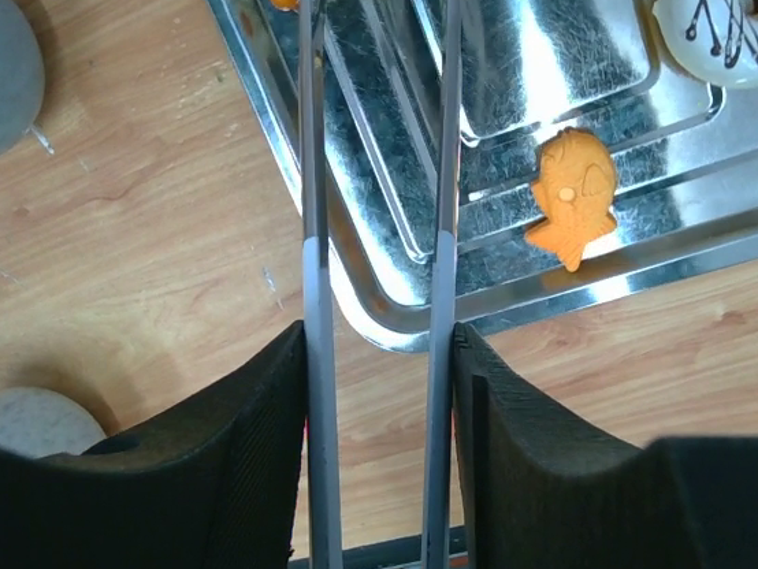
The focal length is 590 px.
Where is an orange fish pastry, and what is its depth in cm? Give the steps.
Position in the image: (576, 182)
Endpoints: (567, 268), (582, 132)
Apparent size = √((582 − 567)² + (268 − 132)²) = 137 px
Actual size ≈ 6.3 cm
Depth = focal length × actual size / apparent size = 590 × 6.3 / 137 = 27.1 cm
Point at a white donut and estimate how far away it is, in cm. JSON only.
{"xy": [753, 14], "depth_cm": 21.6}
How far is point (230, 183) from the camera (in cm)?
29.8
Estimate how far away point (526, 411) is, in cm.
8.9
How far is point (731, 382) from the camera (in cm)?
29.3
